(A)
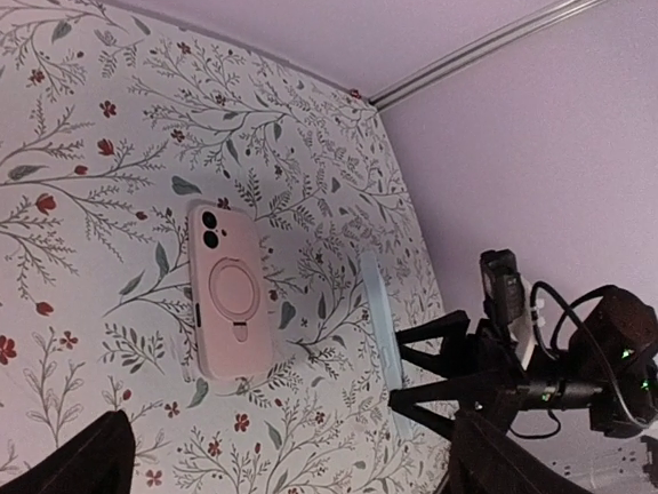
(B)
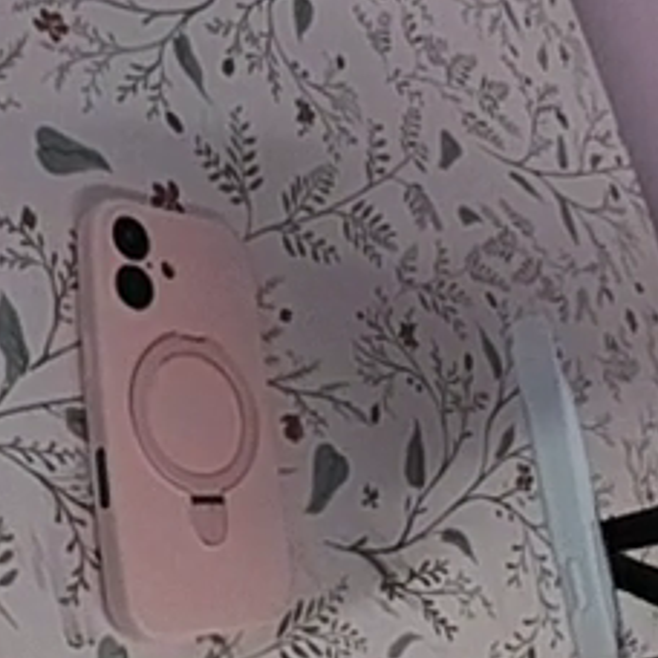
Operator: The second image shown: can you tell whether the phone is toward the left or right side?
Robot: Left
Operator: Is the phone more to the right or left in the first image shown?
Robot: Left
